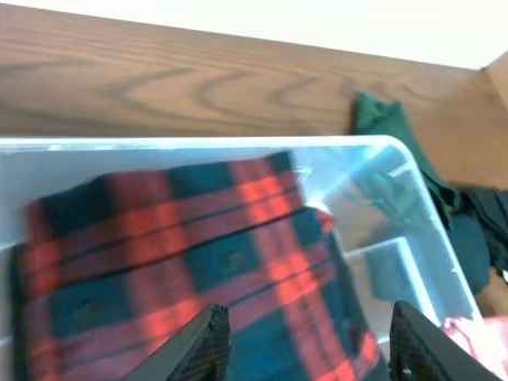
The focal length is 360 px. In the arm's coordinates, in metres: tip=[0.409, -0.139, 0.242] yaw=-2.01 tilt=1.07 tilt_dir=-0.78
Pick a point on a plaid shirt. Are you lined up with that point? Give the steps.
Plaid shirt: pixel (157, 243)
Spot straight below the gripper: (133, 368)
Offset right in the image ≈ -0.020 m (as if seen from straight overhead; perspective puts the point's pixel right of the landing spot)
Offset up in the image ≈ 0.059 m
Image right, in the arm's axes = (cos(yaw), sin(yaw)) = (cos(-2.01), sin(-2.01)) = (-0.425, -0.905)
Image up, in the arm's axes = (-sin(yaw), cos(yaw)) = (0.905, -0.425)
Move = offset right * image right + offset up * image up = -0.020 * (-0.425, -0.905) + 0.059 * (0.905, -0.425) = (0.062, -0.007) m
New position = tip + move = (0.409, -0.139) + (0.062, -0.007) = (0.471, -0.146) m
Length of the move = sqrt(0.062^2 + (-0.007)^2) = 0.062 m
Lined up (within 0.02 m)? 0.062 >= 0.02, so no
